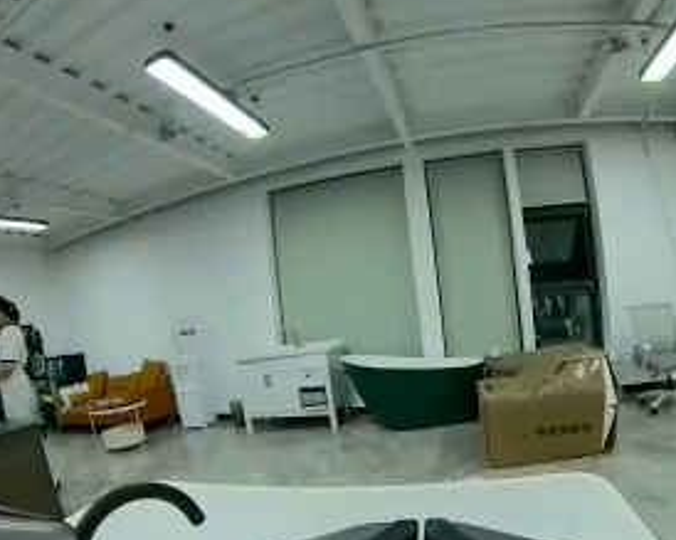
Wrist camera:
Input: Point 598,336 or point 378,459: which one is farther away from the camera?
Output: point 598,336
Input: From where this photo was taken, how far away is point 243,233? Roughly is fine.
Output: about 444 cm
Input: Which is further off, point 238,215 or point 539,114?
Output: point 238,215
Input: Need the closer of point 571,75 and point 114,215 to the camera.
Output: point 571,75
